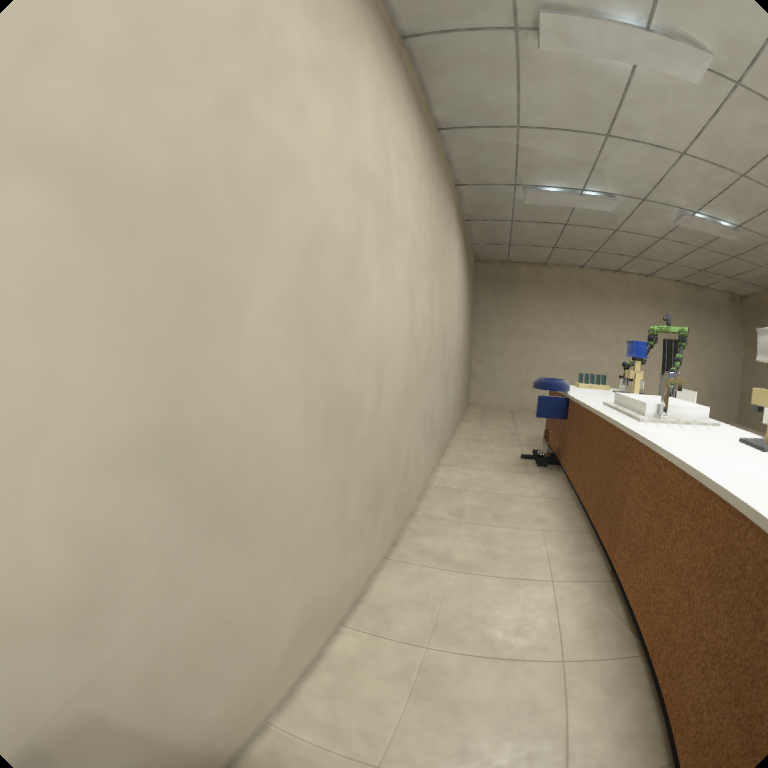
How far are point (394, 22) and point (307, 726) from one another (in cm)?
362.4

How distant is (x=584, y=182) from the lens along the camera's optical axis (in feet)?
9.55

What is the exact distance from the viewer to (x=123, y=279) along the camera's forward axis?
0.35m

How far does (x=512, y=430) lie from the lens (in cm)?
502.5

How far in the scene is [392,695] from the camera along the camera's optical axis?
0.78 meters

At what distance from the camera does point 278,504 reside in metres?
0.77

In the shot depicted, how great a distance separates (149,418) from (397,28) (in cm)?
265.5

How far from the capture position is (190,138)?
38.5 cm

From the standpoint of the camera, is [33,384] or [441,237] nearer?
[33,384]

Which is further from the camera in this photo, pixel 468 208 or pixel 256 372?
pixel 468 208

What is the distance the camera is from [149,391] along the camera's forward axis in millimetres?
417

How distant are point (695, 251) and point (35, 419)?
7.49 metres

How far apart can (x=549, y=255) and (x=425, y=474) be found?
5544 mm

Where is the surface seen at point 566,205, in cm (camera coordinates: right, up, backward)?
(250.4, 244.9, -344.8)

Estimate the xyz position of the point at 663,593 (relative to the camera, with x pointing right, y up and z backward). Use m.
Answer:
(1.143, -0.857, -0.754)

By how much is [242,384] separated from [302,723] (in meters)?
1.14

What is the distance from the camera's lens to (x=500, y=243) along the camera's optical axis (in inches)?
226.08

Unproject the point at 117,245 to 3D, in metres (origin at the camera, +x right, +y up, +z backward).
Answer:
(-0.388, 0.202, -0.324)

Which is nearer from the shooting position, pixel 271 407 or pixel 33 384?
pixel 33 384

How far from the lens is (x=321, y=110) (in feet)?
2.42

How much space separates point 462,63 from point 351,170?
6.225 ft

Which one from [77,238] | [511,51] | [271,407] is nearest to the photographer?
[77,238]

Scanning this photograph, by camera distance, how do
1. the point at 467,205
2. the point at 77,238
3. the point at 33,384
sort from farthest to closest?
the point at 467,205
the point at 77,238
the point at 33,384
